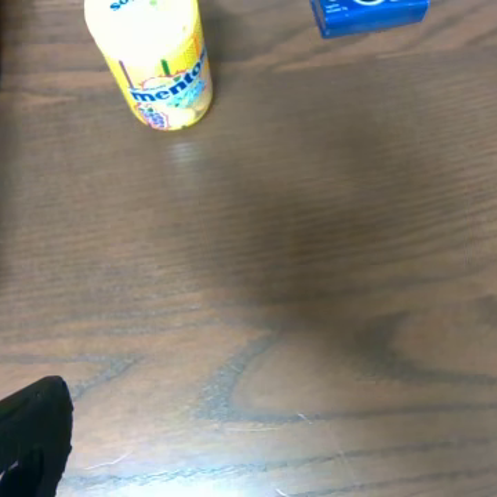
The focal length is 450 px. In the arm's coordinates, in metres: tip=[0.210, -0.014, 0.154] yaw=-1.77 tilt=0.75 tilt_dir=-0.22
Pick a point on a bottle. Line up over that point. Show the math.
Bottle: at (147, 35)
Going straight down, the gripper lands at: (277, 401)
Gap right in the picture ≈ -0.067 m
Gap up in the picture ≈ 0.169 m
Picture right, in the arm's axes = (cos(yaw), sin(yaw)) = (cos(-1.77), sin(-1.77)) = (-0.198, -0.980)
Picture up, in the arm's axes = (-sin(yaw), cos(yaw)) = (0.980, -0.198)
Move = gap right * picture right + gap up * picture up = -0.067 * (-0.198, -0.980) + 0.169 * (0.980, -0.198) = (0.179, 0.032) m
Target = tip + move = (0.210, -0.014) + (0.179, 0.032) = (0.389, 0.018) m
Length of the move = sqrt(0.179^2 + 0.032^2) = 0.182 m
Lined up before the move (within 0.02 m)? 0.182 >= 0.02, so no
